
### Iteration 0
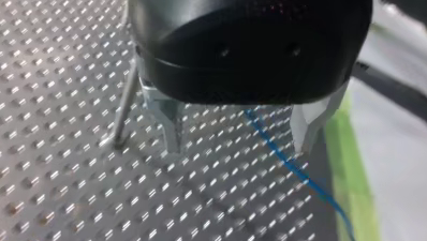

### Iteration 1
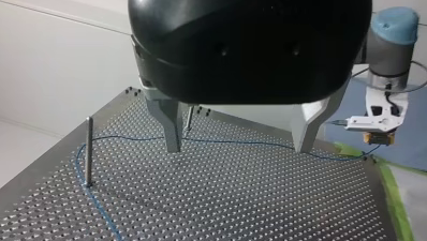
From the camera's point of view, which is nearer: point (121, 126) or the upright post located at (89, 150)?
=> upright post located at (89, 150)
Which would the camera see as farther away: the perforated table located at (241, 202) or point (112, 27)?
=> point (112, 27)
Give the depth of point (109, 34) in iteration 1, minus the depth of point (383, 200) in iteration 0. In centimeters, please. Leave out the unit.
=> 117.1
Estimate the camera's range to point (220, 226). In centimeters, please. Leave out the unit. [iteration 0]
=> 26.1
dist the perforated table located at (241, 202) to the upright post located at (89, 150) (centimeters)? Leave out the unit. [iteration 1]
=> 33.0
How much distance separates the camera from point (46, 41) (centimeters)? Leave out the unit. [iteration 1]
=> 161.0
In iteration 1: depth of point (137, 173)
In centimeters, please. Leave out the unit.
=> 72.2
